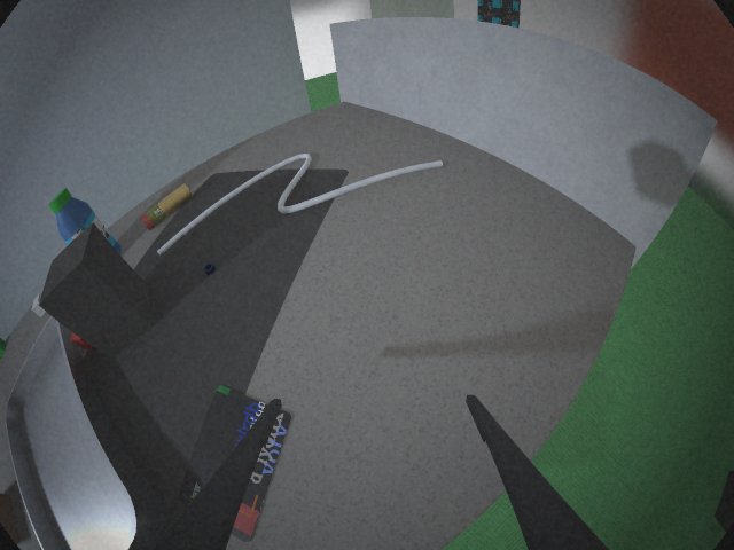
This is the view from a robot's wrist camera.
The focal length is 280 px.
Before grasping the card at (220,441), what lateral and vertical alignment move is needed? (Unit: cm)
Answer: 8.9 cm left, 4.1 cm down
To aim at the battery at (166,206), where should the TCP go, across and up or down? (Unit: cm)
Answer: 24.4 cm left, 9.7 cm up
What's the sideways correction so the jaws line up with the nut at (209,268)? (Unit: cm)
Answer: 13.9 cm left
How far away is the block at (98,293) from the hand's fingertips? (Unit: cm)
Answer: 19.9 cm
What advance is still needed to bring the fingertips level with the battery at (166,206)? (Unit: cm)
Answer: 17.7 cm
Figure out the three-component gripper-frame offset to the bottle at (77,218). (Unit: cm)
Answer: 31.7 cm left, 10.0 cm up, 8.6 cm forward
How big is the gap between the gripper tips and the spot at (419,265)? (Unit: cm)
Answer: 10.8 cm
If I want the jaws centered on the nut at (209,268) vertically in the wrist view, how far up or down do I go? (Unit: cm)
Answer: 3.7 cm up
